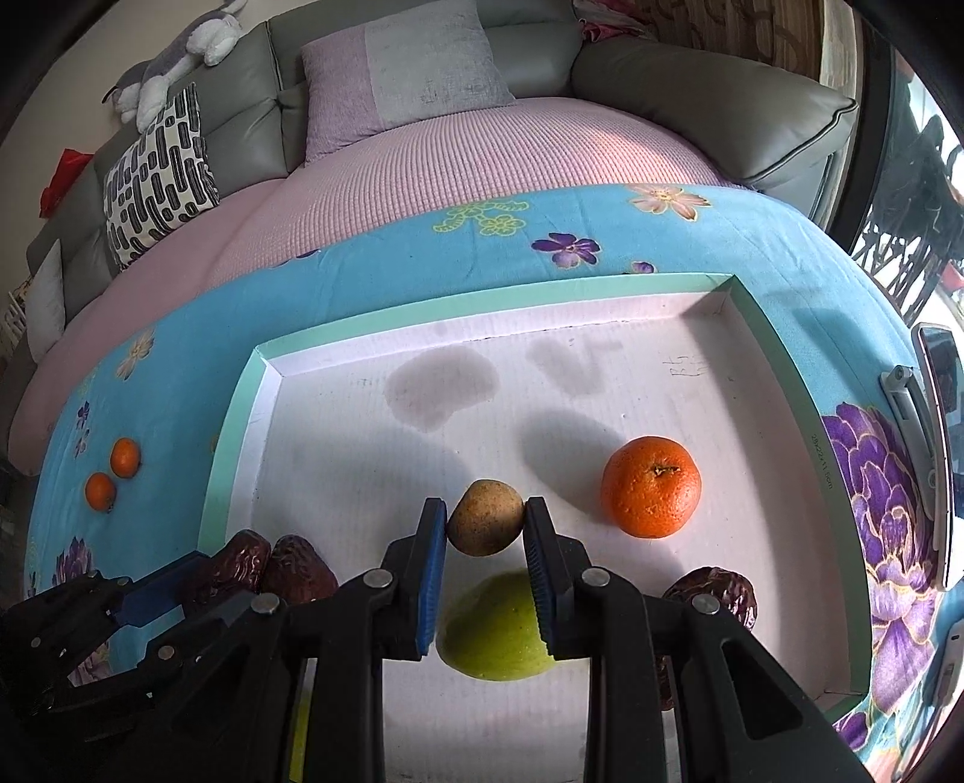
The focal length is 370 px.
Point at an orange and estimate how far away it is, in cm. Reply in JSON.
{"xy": [651, 494], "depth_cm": 11.5}
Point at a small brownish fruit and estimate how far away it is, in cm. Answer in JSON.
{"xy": [485, 524], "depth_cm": 11.0}
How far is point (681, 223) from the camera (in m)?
0.244
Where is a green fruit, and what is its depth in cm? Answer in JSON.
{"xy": [497, 633], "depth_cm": 9.8}
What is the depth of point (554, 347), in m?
0.193
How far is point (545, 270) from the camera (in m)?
0.231
